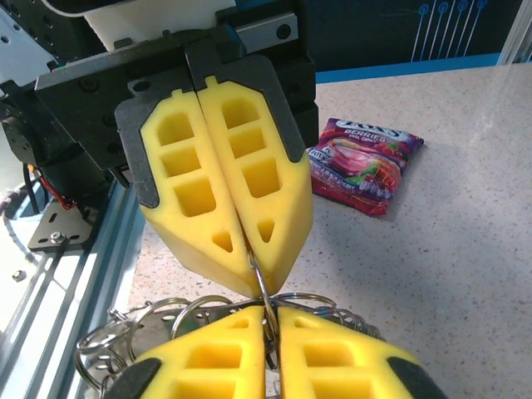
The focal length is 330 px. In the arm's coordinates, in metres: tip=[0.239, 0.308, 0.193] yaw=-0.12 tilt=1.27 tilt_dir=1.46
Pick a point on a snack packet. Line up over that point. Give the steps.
Snack packet: pixel (362, 162)
Spot straight below the gripper: (272, 323)
Error right in the image ≈ 0.105 m
Error up in the image ≈ 0.270 m
Image right, in the arm's axes = (cos(yaw), sin(yaw)) = (cos(-0.12), sin(-0.12)) = (0.993, -0.120)
Image up, in the arm's axes = (-sin(yaw), cos(yaw)) = (0.120, 0.993)
Move = error right · image right + error up · image up = 0.105 · (0.993, -0.120) + 0.270 · (0.120, 0.993) = (0.137, 0.256) m
Target = tip + move = (0.239, 0.308) + (0.137, 0.256) = (0.376, 0.564) m
Distance to move = √(0.137² + 0.256²) = 0.290 m
Already lined up (within 0.02 m)? 0.290 ≥ 0.02, so no
